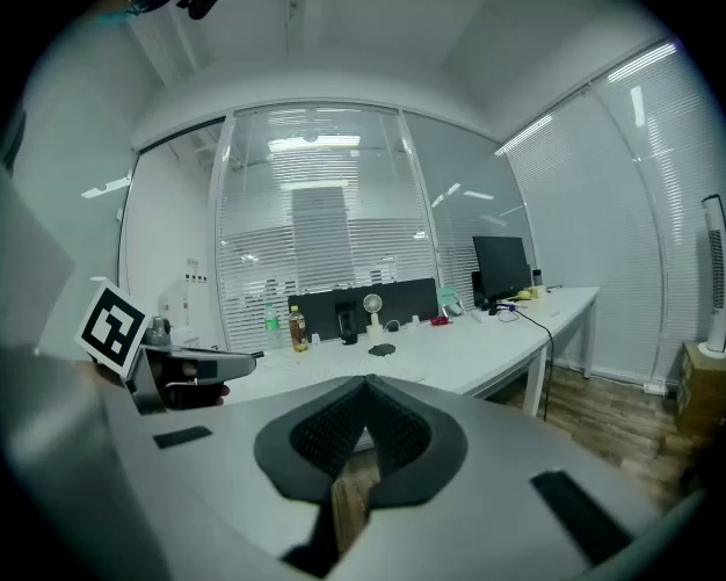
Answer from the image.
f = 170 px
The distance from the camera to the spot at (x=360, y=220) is 0.960 m.
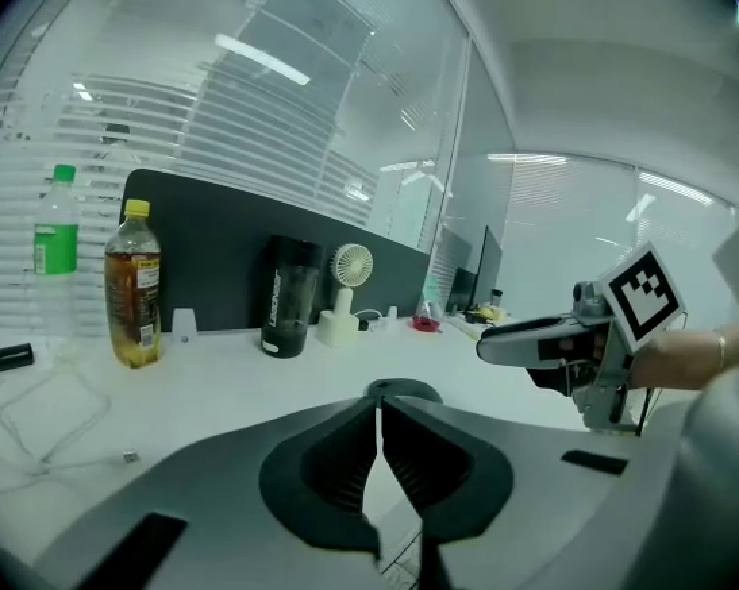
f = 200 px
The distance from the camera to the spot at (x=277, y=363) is 0.299 m.
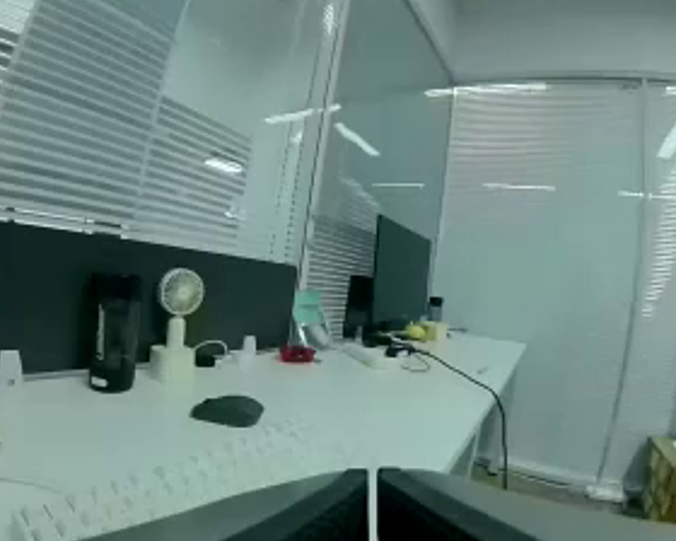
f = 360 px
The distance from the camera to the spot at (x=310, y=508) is 0.068 m.
